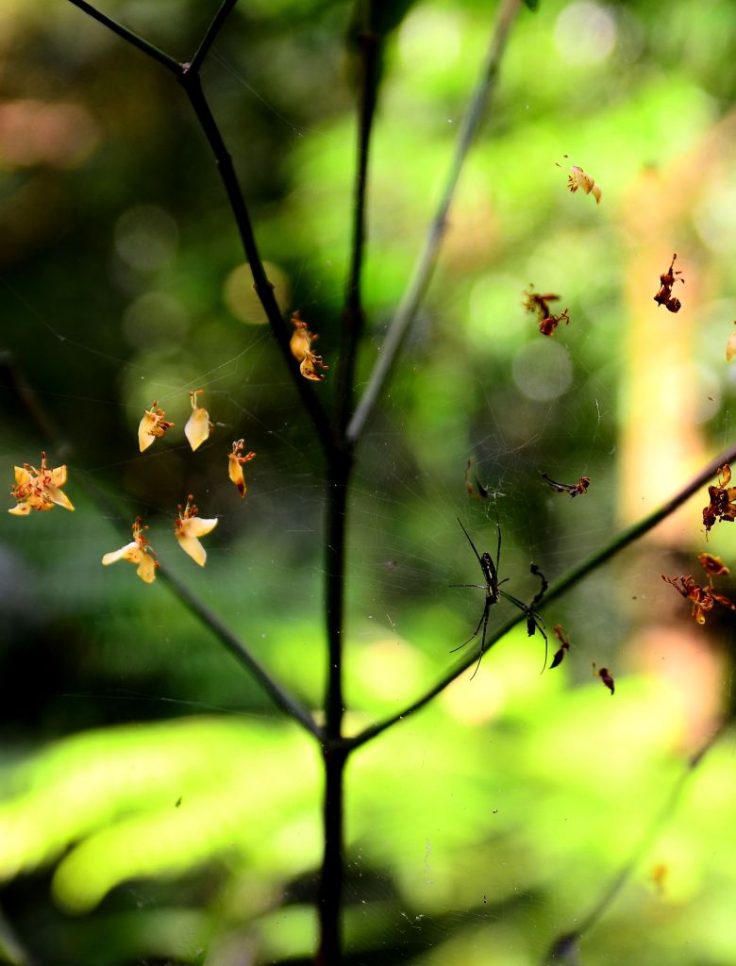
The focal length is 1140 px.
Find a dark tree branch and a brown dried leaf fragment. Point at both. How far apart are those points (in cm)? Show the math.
Dark tree branch: pixel (254, 255), depth ≈ 47.5 cm
Brown dried leaf fragment: pixel (667, 288), depth ≈ 49.6 cm
Difference in the image plane ≈ 17.8 cm
Depth difference = 49.6 - 47.5 = 2.1 cm
Distance = √(difference in the image plane² + depth difference²) = √(17.8² + 2.1²) = 17.9 cm
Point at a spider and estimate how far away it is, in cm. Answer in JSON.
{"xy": [496, 594], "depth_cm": 53.1}
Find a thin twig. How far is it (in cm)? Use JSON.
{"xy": [359, 224], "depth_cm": 52.6}
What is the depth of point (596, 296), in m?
0.704
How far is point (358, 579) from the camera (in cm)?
52.8
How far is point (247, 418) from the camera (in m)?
0.564
